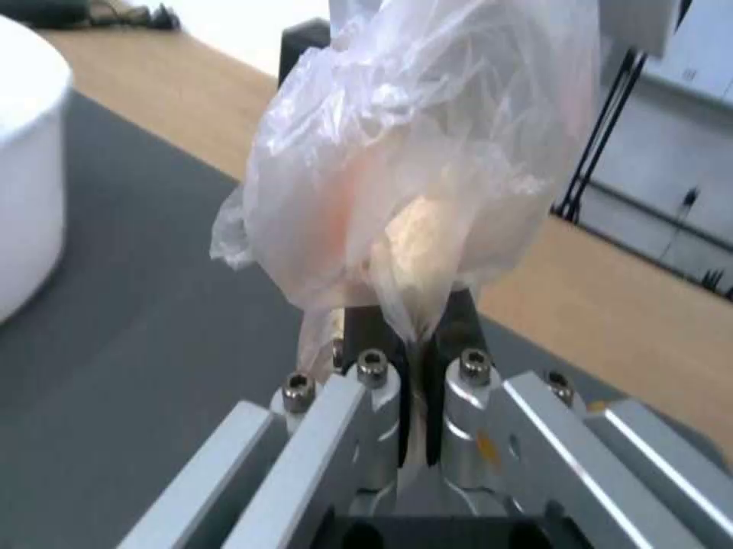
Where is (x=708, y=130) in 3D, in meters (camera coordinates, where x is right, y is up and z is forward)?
(2.177, 0.675, 2.366)

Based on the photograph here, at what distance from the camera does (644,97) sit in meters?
2.426

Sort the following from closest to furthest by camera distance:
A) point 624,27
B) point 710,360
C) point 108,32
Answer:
1. point 710,360
2. point 108,32
3. point 624,27

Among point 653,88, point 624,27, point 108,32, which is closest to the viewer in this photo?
point 108,32

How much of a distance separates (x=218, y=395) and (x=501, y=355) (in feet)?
0.776

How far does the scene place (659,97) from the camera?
7.867ft

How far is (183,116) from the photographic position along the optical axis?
1.520 ft

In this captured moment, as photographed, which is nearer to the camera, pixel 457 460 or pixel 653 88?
pixel 457 460

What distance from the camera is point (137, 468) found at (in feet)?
0.669

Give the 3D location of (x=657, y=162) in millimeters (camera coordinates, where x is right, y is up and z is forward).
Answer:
(1976, 554, 2523)

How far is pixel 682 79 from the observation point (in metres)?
2.284

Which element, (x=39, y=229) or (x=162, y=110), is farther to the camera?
(x=162, y=110)

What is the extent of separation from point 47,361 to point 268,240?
206 millimetres

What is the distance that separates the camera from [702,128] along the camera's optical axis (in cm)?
237.2

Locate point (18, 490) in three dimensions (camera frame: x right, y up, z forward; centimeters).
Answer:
(-17.5, -8.3, 18.5)

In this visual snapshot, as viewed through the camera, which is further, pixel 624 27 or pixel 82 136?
pixel 624 27

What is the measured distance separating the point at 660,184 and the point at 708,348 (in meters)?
2.698

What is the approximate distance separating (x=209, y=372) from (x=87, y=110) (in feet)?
1.052

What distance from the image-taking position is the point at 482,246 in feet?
0.378

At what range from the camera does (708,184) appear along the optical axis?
2460 mm

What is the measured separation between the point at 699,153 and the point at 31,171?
3.284 meters

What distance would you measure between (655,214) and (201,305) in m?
3.159

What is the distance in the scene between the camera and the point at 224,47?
2.169 feet
